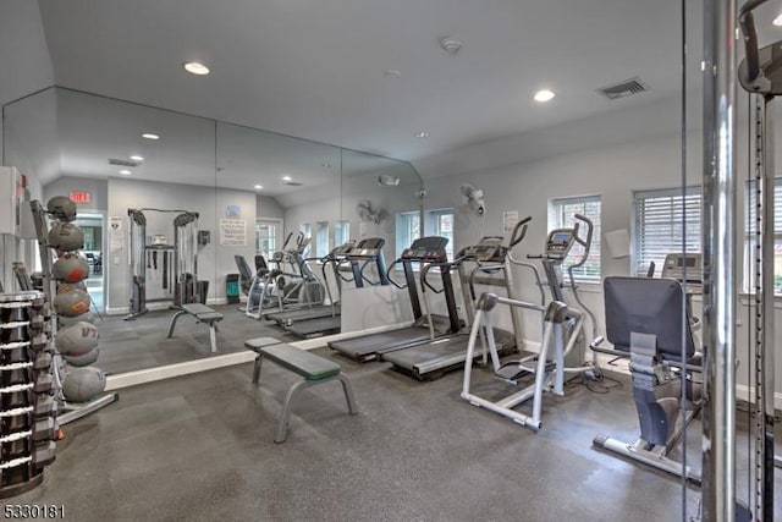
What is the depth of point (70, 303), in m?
2.98
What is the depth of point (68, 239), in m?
2.91
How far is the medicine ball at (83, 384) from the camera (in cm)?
294.1
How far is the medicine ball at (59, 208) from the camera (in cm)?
303.1
